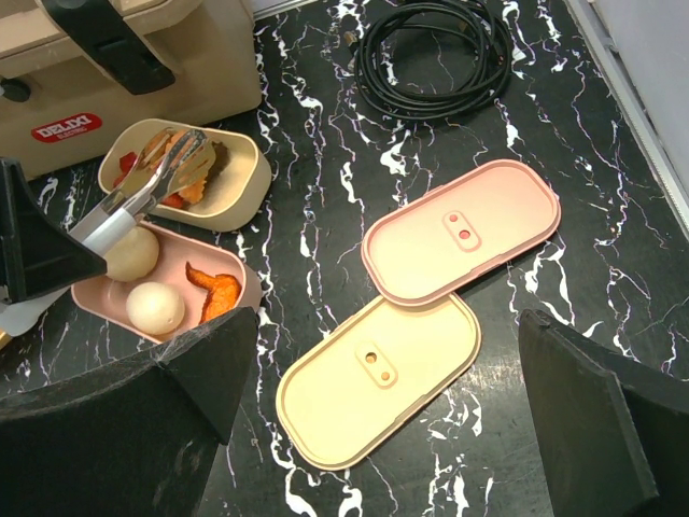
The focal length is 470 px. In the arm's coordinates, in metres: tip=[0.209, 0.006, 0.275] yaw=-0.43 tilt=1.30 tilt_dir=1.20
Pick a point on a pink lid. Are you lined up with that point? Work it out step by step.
Pink lid: at (481, 218)
Spot straight below the gripper: (462, 412)
Offset right in the picture ~ 0.030 m
Offset up in the picture ~ 0.174 m
Picture right, in the arm's axes = (cos(yaw), sin(yaw)) = (cos(-0.43), sin(-0.43)) = (0.909, -0.417)
Picture up, in the arm's axes = (-sin(yaw), cos(yaw)) = (0.417, 0.909)
Move = offset right * picture right + offset up * picture up = 0.030 * (0.909, -0.417) + 0.174 * (0.417, 0.909) = (0.100, 0.146) m
New position = tip + move = (0.209, 0.006) + (0.100, 0.146) = (0.309, 0.152) m
Length of the move = sqrt(0.100**2 + 0.146**2) = 0.177 m
Lined up (within 0.02 m)? 0.177 >= 0.02, so no
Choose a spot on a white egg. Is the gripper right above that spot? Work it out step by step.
White egg: at (154, 304)
Spot straight below the gripper: (462, 412)
Offset right in the picture ~ -0.273 m
Offset up in the picture ~ 0.099 m
Picture right, in the arm's axes = (cos(yaw), sin(yaw)) = (cos(-0.43), sin(-0.43)) = (0.909, -0.417)
Picture up, in the arm's axes = (-sin(yaw), cos(yaw)) = (0.417, 0.909)
Move = offset right * picture right + offset up * picture up = -0.273 * (0.909, -0.417) + 0.099 * (0.417, 0.909) = (-0.207, 0.204) m
New position = tip + move = (0.209, 0.006) + (-0.207, 0.204) = (0.002, 0.210) m
Length of the move = sqrt((-0.207)**2 + 0.204**2) = 0.291 m
Lined up (within 0.02 m)? 0.291 >= 0.02, so no
